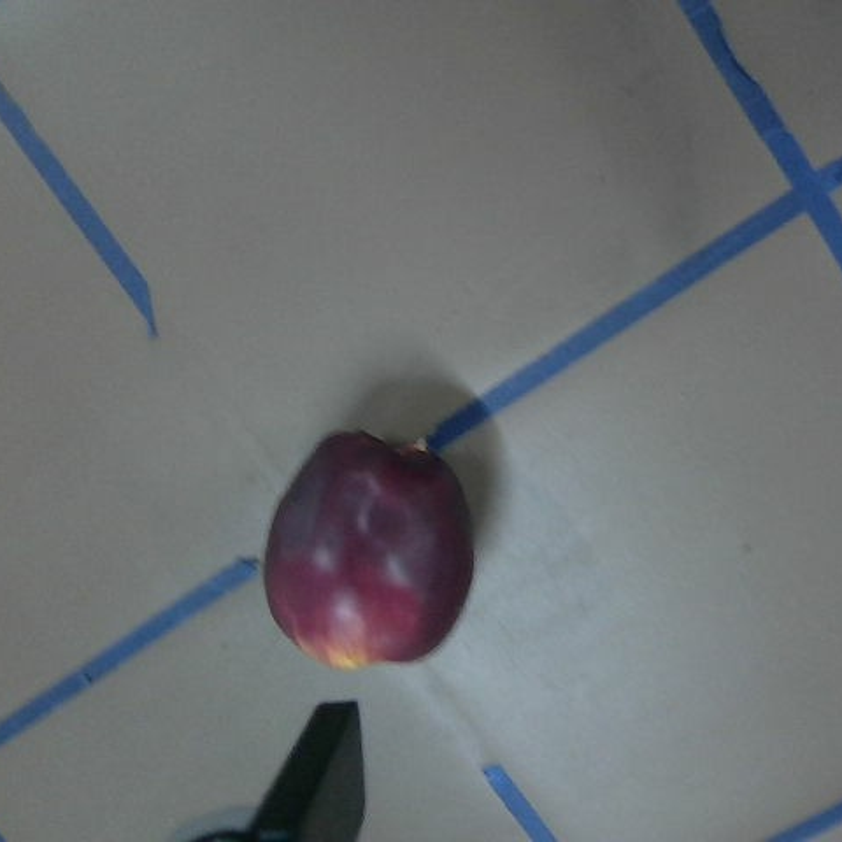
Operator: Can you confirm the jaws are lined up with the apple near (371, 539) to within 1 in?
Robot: Nope
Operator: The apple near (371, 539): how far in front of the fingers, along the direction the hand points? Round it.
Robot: 13 cm
